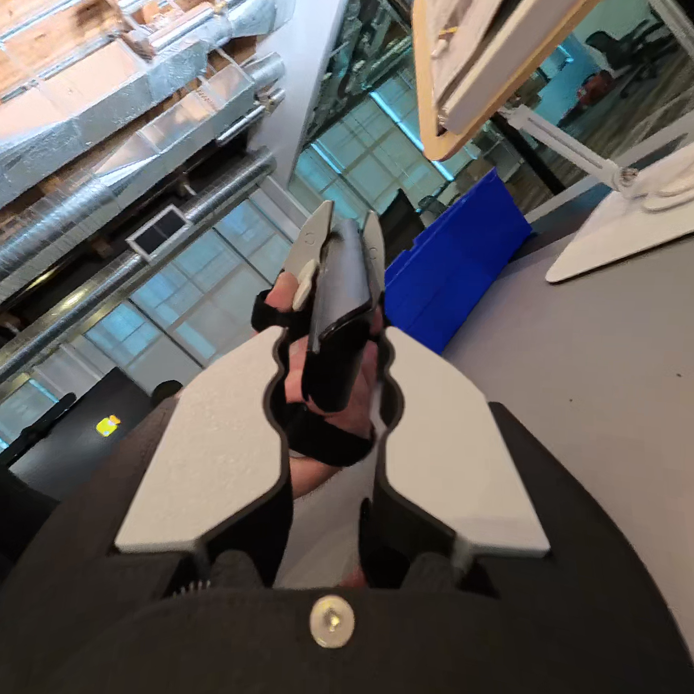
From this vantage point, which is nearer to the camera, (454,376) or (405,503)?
(405,503)

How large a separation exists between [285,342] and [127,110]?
342.6 cm

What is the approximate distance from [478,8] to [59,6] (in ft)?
11.188

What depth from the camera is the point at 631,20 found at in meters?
4.075

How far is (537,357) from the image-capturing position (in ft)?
0.928

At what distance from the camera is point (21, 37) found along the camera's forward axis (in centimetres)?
243.6

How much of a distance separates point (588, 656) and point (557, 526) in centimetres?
1.9

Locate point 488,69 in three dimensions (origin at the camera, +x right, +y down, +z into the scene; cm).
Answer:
(10.3, -20.2, 28.8)

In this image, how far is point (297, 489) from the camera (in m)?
0.216

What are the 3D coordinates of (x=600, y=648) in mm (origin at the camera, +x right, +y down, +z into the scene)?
(34, 40, 51)

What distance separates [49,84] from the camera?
2361 mm

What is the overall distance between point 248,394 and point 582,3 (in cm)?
30.9

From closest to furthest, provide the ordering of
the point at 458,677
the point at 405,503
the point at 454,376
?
the point at 458,677 → the point at 405,503 → the point at 454,376

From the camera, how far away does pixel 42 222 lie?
2811mm

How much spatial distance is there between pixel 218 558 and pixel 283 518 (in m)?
0.018

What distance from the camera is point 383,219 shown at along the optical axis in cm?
152.9

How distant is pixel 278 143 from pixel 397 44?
2.107m

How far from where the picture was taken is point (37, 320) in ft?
12.898

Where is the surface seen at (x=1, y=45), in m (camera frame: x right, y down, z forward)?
(-2.137, -1.856, 2.326)

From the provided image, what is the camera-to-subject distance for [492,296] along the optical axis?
46.5 cm

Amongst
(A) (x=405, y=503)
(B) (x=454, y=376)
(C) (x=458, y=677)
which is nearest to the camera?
(C) (x=458, y=677)
